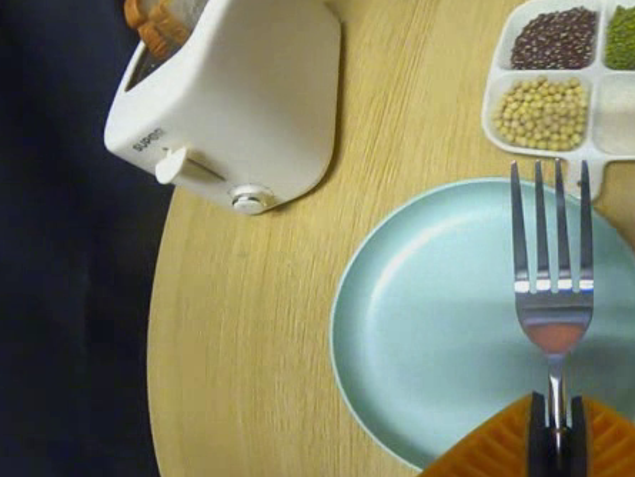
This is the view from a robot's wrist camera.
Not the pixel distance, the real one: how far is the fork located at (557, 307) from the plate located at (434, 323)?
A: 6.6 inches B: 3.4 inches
A: 6.6 inches
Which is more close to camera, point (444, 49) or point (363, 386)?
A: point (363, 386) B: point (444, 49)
A: point (363, 386)
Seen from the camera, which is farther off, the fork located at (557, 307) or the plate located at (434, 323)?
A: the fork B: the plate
B: the plate
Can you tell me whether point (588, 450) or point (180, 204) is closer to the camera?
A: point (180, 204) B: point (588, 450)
B: point (588, 450)
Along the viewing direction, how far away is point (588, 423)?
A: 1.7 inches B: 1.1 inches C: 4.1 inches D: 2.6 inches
C: 4.1 inches
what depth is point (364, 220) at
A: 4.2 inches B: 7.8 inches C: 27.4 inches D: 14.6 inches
D: 14.6 inches
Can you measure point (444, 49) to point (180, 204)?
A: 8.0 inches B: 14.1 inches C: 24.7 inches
B: 14.1 inches
